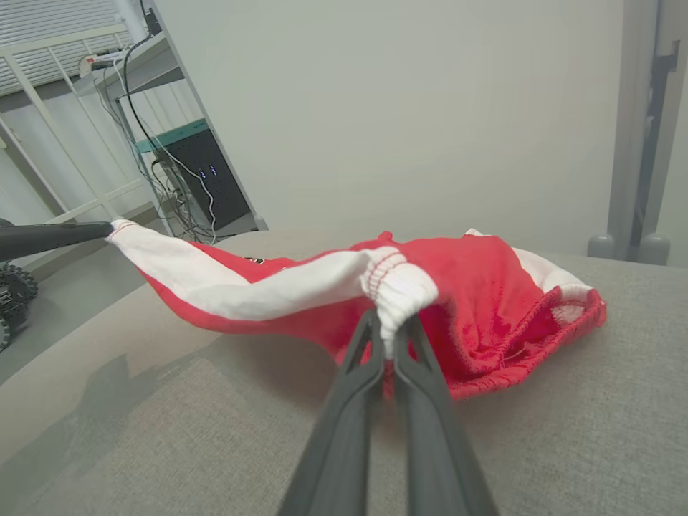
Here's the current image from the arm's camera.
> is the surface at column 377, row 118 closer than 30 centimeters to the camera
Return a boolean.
False
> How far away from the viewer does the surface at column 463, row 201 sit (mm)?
About 673 millimeters.
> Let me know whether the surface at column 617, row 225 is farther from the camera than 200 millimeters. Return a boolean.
True
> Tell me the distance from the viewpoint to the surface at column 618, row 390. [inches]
The depth is 7.2 inches.
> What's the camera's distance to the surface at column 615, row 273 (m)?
Maybe 0.280 meters.
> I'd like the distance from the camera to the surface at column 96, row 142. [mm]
2265 millimeters from the camera.
